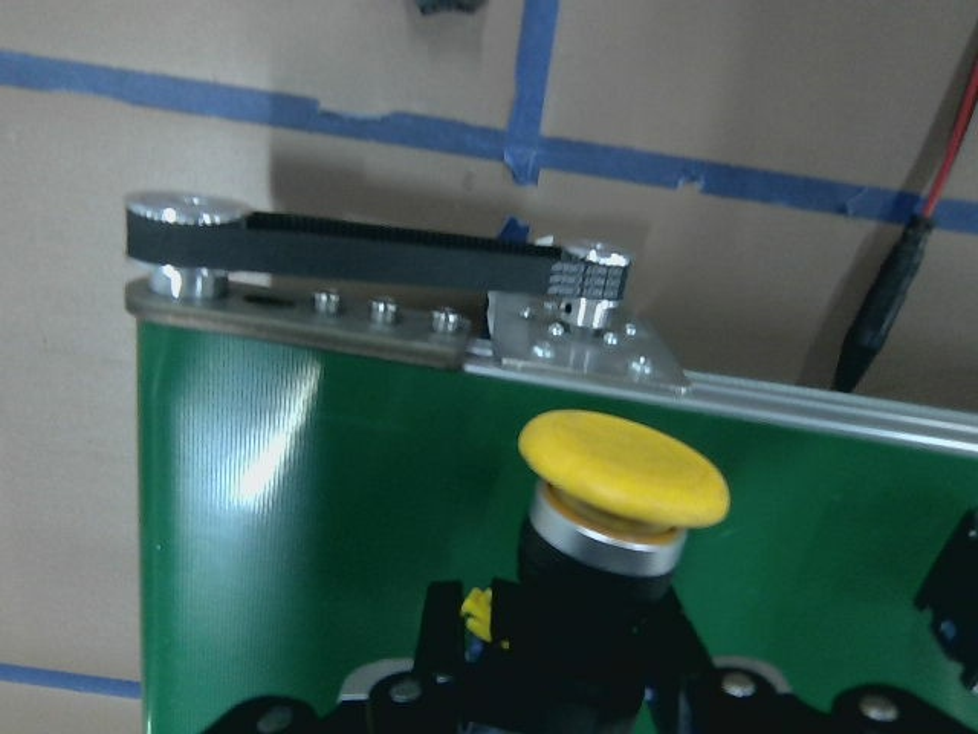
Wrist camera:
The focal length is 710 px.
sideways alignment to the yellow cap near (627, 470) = right by 1.3cm
